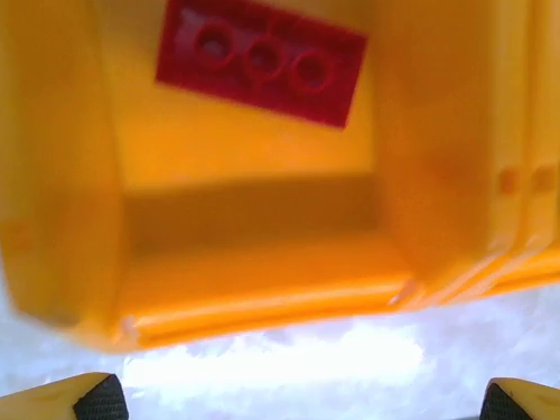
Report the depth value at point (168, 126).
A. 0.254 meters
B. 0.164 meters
B. 0.164 meters
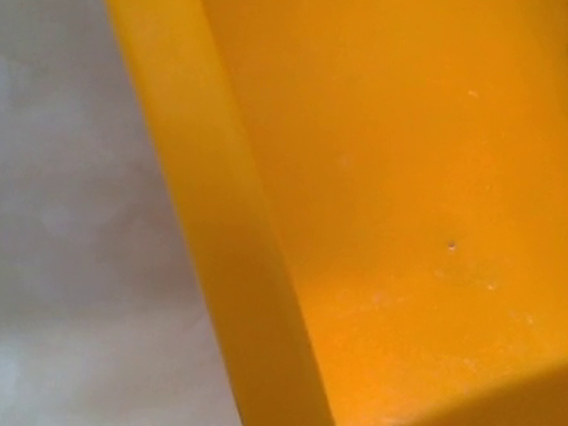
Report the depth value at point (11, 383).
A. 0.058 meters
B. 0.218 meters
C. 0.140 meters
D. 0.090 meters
C. 0.140 meters
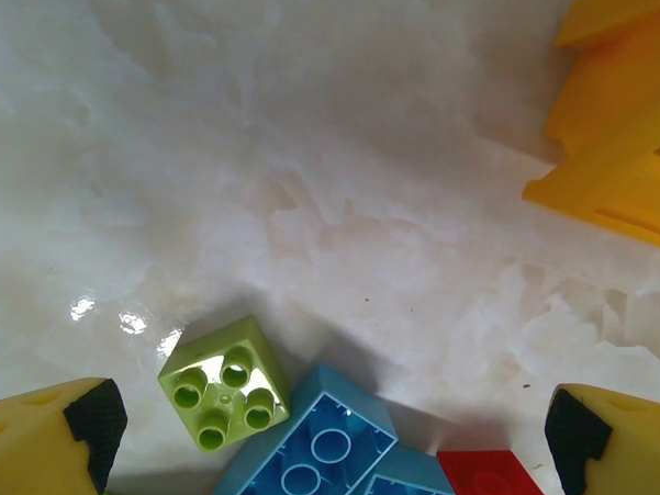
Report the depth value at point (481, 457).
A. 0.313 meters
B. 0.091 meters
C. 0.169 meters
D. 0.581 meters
C. 0.169 meters
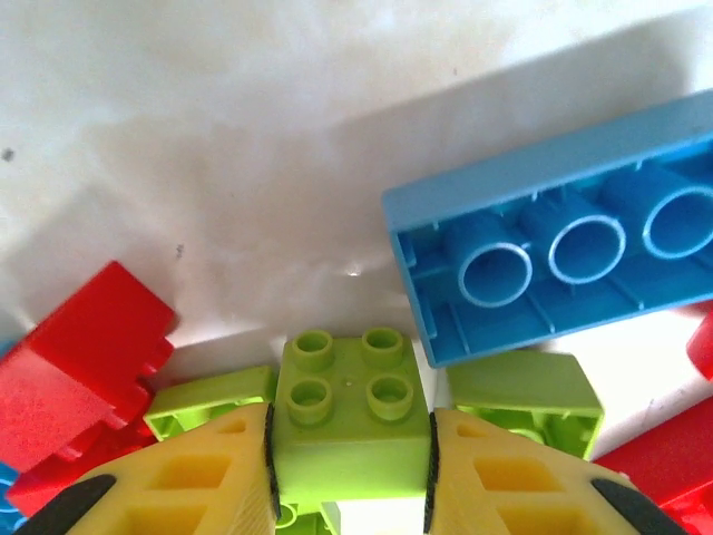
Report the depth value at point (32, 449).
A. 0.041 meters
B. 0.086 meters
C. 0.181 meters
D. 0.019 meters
B. 0.086 meters
